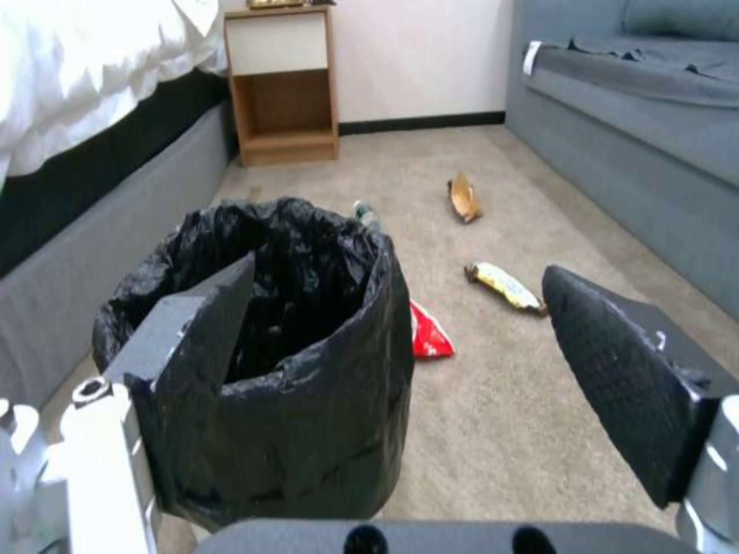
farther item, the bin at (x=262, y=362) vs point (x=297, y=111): Point (x=297, y=111)
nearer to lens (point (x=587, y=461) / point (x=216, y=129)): Point (x=587, y=461)
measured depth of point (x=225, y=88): 162.1 centimetres
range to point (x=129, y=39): 77.6 centimetres
